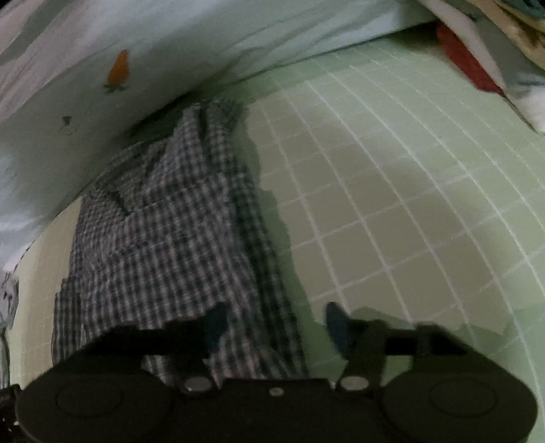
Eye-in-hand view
Query: Find the depth of pixel (x=370, y=168). Use cm.
Result: It's about 22.9 cm away.
Query: Find the depth of pixel (x=374, y=95). Use cm.
Result: It's about 28.8 cm away.
Query: Find the depth of pixel (x=250, y=256). Use cm.
Result: It's about 21.1 cm away.
Query: Find the depth of pixel (x=221, y=91). Use cm.
Result: It's about 41.3 cm away.
